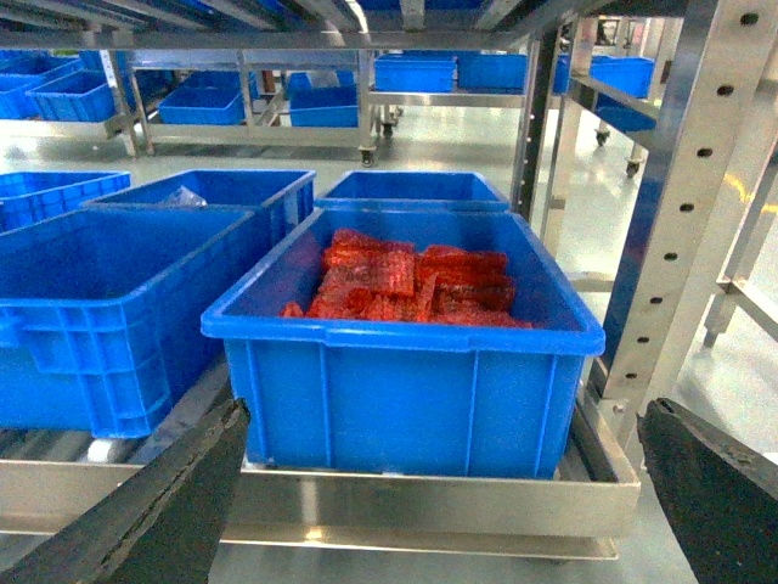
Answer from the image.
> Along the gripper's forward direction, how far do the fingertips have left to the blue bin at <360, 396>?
267 mm
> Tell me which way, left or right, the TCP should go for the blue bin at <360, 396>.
left
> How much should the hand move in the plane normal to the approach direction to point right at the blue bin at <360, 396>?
left: 48 mm, down: 228 mm
